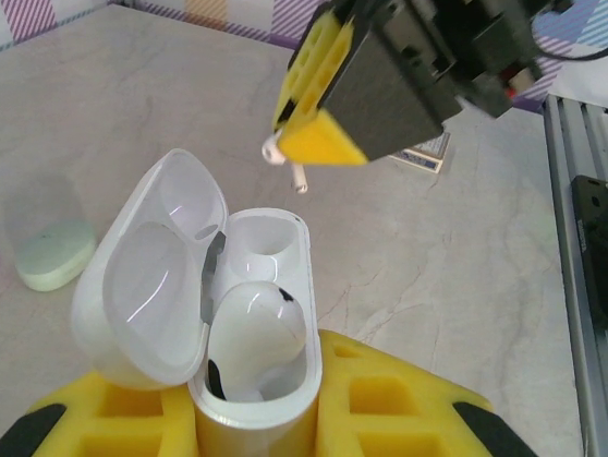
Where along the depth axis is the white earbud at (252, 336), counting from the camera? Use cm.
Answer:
I'd estimate 6.3 cm.
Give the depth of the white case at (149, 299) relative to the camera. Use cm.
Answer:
That's 6.5 cm.
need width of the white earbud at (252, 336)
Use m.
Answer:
0.013 m wide.
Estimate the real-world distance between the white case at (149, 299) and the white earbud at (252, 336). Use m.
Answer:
Just about 0.016 m.
